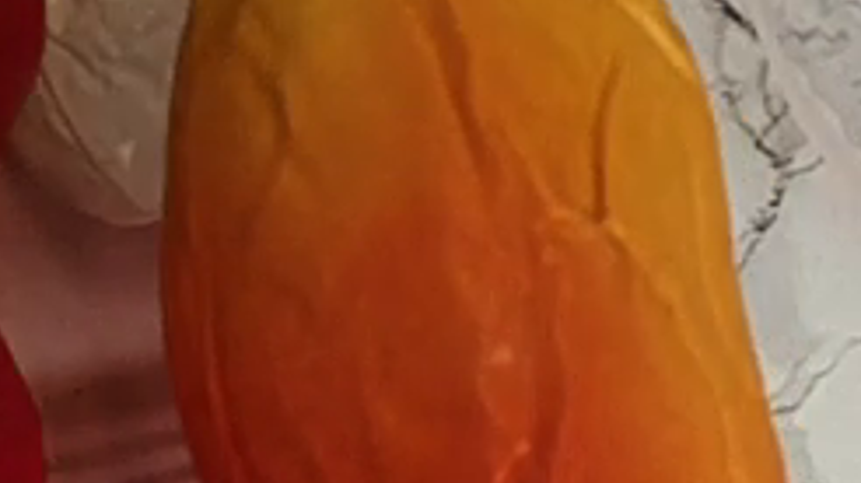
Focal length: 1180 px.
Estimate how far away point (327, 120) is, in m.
0.080
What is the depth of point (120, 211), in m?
0.192
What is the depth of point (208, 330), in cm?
8.2
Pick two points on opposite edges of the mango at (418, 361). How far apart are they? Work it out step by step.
Physical size ≈ 4.2 cm
Opposite edges: (183, 409), (739, 296)
Size in the image = √((739 − 183)² + (409 − 296)²) = 567 px
